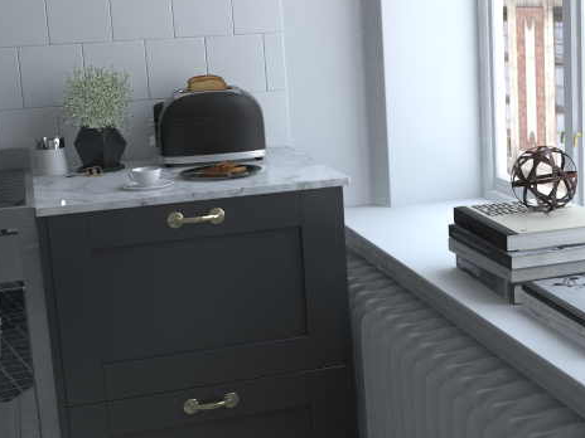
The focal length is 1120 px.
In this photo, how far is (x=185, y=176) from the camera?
2.81m

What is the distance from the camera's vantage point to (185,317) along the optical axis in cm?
270

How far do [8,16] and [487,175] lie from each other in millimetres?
1425

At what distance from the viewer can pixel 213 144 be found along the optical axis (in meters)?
3.02

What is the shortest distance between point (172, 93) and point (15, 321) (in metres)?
0.80

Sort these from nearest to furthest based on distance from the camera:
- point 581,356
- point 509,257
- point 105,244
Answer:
1. point 581,356
2. point 509,257
3. point 105,244

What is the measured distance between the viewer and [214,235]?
2.68m

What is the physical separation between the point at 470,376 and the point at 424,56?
1345mm

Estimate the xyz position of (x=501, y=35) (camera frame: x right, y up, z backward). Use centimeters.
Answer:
(61, 54, -322)

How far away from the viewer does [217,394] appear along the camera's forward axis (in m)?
2.74

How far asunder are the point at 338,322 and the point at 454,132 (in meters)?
0.84

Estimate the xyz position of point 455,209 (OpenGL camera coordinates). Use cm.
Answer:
(37, 2, -253)

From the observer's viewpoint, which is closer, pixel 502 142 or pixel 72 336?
pixel 72 336

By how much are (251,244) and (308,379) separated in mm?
373

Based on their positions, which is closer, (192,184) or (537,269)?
(537,269)

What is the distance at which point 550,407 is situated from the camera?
2029 millimetres

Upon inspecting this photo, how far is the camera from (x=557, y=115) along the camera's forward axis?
2917mm

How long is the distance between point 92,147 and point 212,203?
0.50 meters

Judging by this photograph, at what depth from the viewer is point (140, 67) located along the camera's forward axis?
10.4ft

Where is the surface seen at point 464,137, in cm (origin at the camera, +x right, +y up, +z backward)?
(52, 25, -334)

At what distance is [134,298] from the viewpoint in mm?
2666

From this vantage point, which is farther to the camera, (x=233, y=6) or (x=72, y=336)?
(x=233, y=6)

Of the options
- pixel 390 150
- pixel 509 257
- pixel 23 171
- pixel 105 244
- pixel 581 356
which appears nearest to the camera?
pixel 581 356
